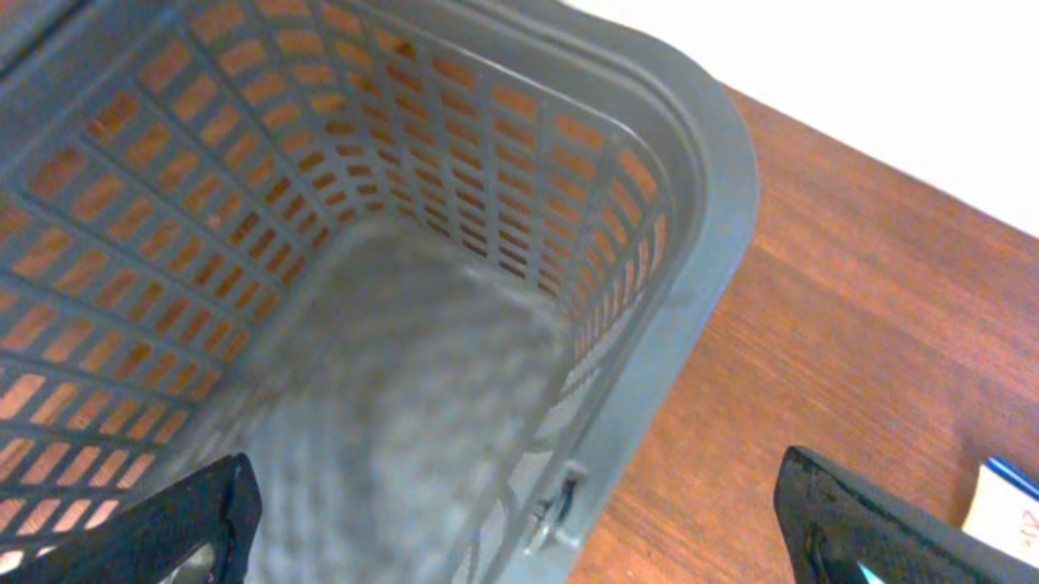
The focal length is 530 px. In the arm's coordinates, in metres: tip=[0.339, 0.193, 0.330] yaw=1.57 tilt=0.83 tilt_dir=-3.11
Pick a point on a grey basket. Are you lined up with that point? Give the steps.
Grey basket: at (377, 213)
Going straight down, the gripper lands at: (534, 494)
Error right in the image ≈ -0.138 m
Error up in the image ≈ 0.231 m
Image right, in the arm's axes = (cos(yaw), sin(yaw)) = (cos(1.57), sin(1.57)) = (0.001, 1.000)
Image up, in the arm's axes = (-sin(yaw), cos(yaw)) = (-1.000, 0.001)
Move = error right × image right + error up × image up = -0.138 × (0.001, 1.000) + 0.231 × (-1.000, 0.001) = (-0.231, -0.138) m
New position = tip + move = (0.339, 0.193) + (-0.231, -0.138) = (0.108, 0.055) m
Length of the move = √((-0.231)² + (-0.138)²) = 0.269 m
Lined up (within 0.02 m)? 0.269 ≥ 0.02, so no
